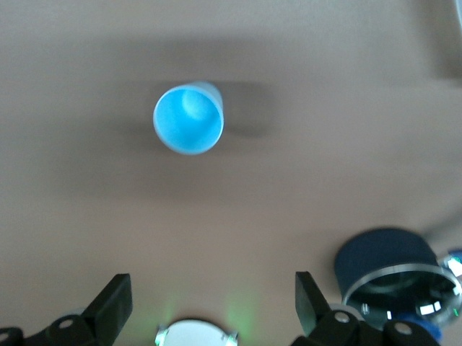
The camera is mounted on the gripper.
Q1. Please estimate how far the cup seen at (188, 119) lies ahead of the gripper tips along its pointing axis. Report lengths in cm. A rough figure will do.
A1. 23 centimeters.

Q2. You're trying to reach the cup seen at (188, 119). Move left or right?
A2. Easy: left.

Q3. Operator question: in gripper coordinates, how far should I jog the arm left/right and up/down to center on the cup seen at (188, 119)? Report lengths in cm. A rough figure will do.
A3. Move the gripper 5 centimeters to the left and 11 centimeters up.

